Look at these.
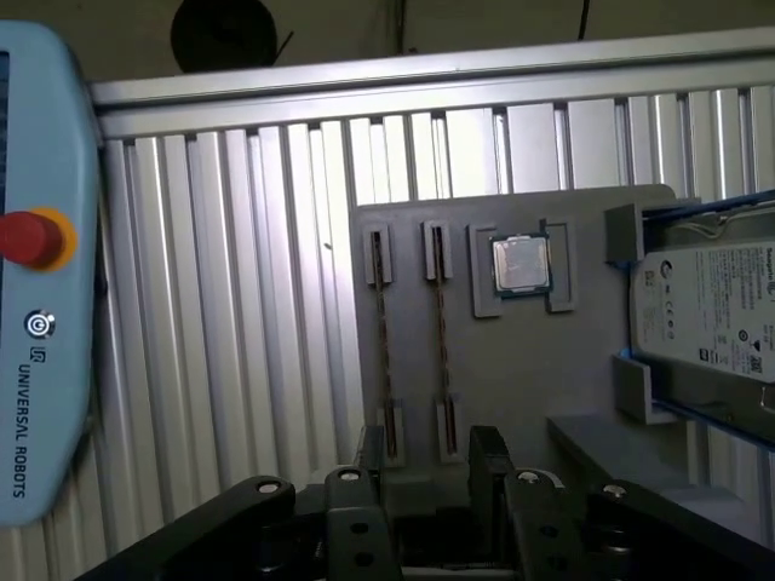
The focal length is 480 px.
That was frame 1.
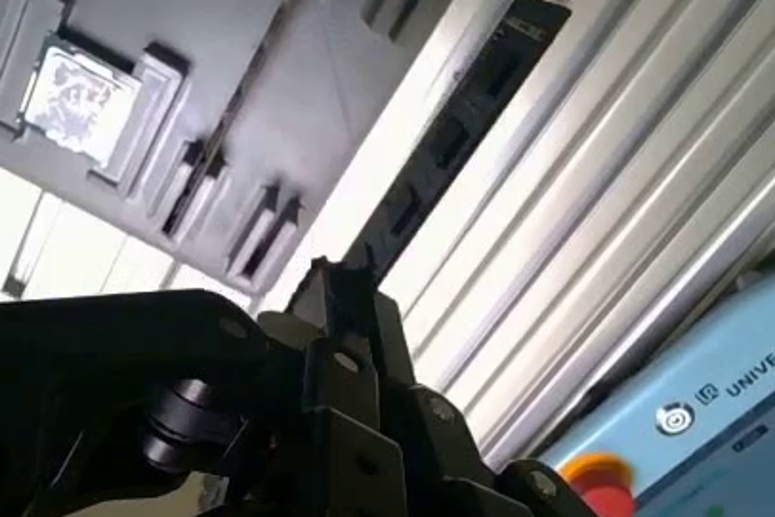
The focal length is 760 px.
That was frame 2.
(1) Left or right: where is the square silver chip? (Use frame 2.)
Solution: Left
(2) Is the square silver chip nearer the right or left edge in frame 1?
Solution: Right
